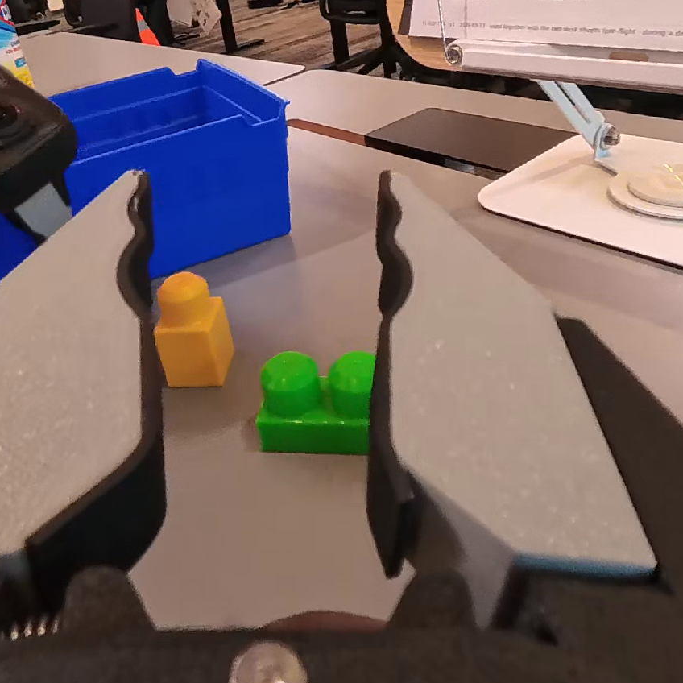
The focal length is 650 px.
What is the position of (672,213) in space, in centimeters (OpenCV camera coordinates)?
(20.3, -8.7, 42.7)

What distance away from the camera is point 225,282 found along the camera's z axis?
436mm

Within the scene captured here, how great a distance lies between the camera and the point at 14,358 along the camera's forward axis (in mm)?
81

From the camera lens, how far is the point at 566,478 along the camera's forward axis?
77 mm

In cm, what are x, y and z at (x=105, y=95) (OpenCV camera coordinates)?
(-21.8, -22.8, 54.2)

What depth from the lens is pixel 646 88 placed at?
32.8cm

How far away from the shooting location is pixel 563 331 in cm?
9.5

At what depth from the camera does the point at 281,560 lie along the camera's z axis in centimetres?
26.7

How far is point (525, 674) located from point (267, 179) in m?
0.416

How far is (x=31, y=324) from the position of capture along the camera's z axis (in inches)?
3.39

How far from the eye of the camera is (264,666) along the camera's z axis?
2.21 inches

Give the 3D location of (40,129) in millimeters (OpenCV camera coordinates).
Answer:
(-109, -77, 212)

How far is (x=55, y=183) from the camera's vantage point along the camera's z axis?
323mm
